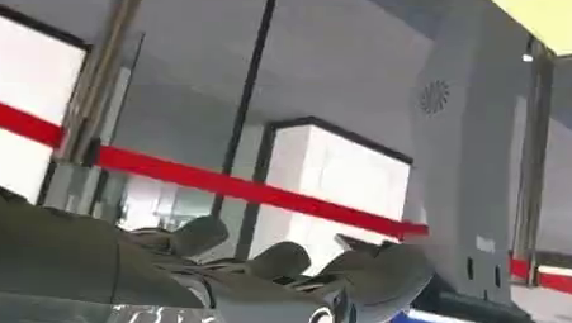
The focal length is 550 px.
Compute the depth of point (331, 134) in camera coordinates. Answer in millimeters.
Approx. 3670 millimeters
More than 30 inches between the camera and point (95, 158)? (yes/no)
Yes
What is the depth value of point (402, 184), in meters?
Approx. 4.054 meters
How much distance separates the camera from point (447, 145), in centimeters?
Approx. 132.8 centimeters
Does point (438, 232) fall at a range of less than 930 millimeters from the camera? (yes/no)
No
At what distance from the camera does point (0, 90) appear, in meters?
Approx. 2.726 meters
